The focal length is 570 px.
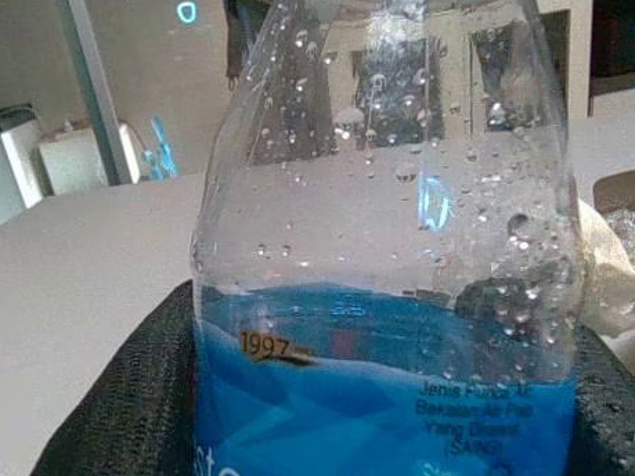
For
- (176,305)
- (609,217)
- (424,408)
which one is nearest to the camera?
(424,408)

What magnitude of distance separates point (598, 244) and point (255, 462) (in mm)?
204

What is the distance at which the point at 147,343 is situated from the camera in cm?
7.4

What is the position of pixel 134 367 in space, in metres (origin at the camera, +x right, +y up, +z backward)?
(-0.024, -0.017, -0.071)

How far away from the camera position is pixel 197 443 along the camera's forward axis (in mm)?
70

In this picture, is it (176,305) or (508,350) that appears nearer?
(508,350)

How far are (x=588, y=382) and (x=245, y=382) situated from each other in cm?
4.3

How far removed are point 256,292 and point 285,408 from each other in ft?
0.04

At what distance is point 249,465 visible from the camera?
6.3cm

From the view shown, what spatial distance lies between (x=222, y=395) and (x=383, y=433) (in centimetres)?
2.0

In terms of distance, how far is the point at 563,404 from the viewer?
2.53 inches

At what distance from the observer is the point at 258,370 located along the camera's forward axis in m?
0.06

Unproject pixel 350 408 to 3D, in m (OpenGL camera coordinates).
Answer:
(0.004, -0.019, -0.060)

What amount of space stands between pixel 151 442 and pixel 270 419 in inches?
0.55

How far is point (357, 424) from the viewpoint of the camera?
60 millimetres

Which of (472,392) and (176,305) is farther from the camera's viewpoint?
(176,305)

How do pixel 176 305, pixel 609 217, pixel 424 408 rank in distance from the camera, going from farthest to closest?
pixel 609 217 > pixel 176 305 > pixel 424 408

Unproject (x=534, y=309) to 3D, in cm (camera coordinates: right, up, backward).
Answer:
(2.5, -0.8, -6.5)

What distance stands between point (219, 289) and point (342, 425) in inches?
0.86

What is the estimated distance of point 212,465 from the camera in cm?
6.6

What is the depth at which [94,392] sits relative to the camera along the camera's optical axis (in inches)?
2.68

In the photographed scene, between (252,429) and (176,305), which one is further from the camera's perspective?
(176,305)

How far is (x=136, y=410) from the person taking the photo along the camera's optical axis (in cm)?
6.5
